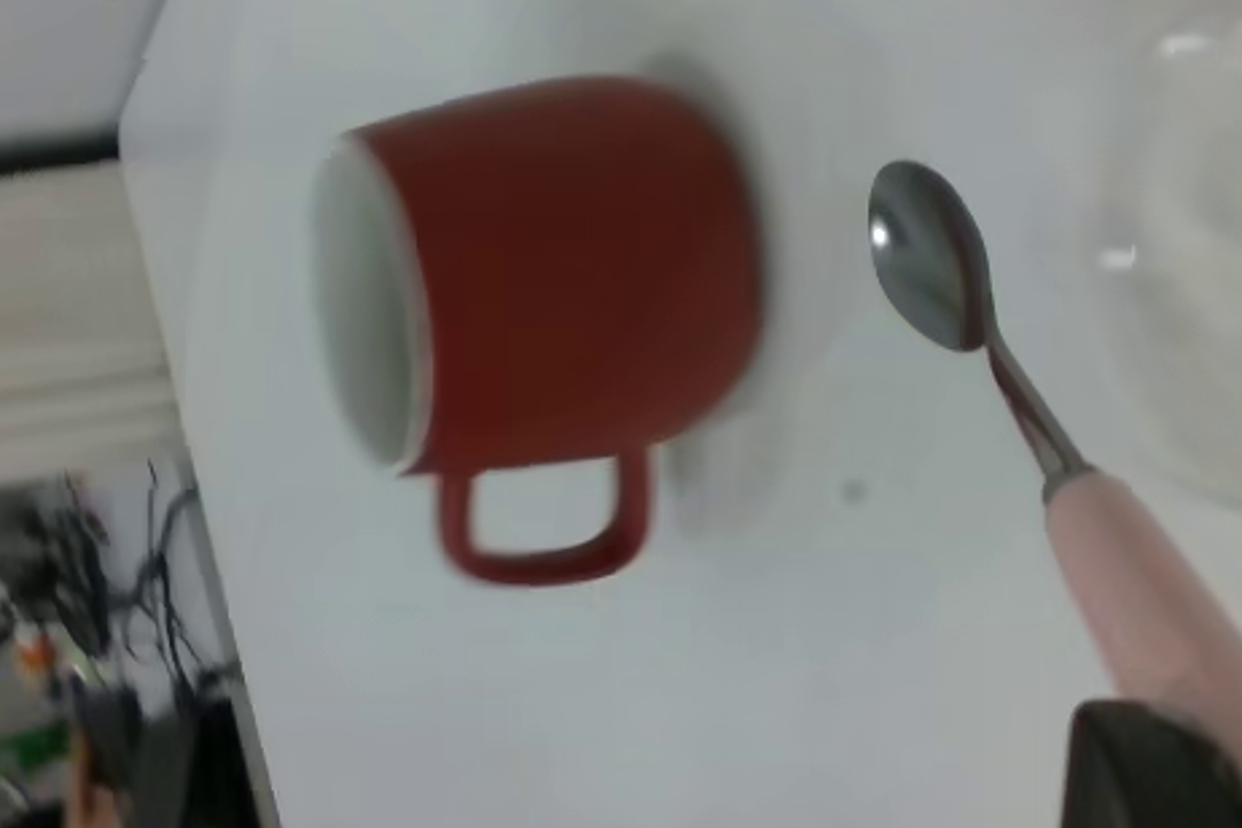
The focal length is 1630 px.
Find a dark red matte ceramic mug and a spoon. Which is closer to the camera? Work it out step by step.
Dark red matte ceramic mug: at (541, 267), depth ~ 34.9 cm
Spoon: at (1168, 641), depth ~ 12.7 cm
Comparison: 12.7 < 34.9
Answer: spoon
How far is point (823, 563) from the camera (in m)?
0.38
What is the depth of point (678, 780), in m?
0.47
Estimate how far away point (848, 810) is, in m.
0.39
